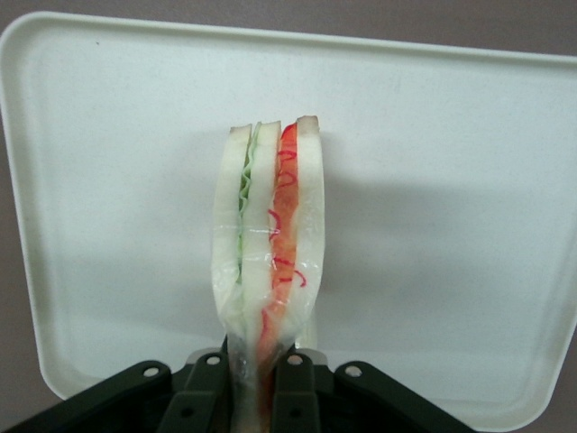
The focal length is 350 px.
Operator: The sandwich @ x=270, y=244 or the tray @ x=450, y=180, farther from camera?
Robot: The tray.
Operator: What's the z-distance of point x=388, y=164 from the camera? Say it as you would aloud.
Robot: Twenty-two centimetres.
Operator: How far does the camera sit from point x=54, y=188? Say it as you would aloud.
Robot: Twenty-three centimetres.
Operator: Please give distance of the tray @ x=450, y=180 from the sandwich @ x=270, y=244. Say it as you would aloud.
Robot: Fourteen centimetres.
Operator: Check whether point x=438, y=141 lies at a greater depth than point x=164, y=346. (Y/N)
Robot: N.
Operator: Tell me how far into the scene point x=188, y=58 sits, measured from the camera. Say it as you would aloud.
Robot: Twenty centimetres.
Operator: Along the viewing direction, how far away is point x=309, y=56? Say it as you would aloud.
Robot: Twenty centimetres.
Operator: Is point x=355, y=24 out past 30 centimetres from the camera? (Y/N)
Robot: N.
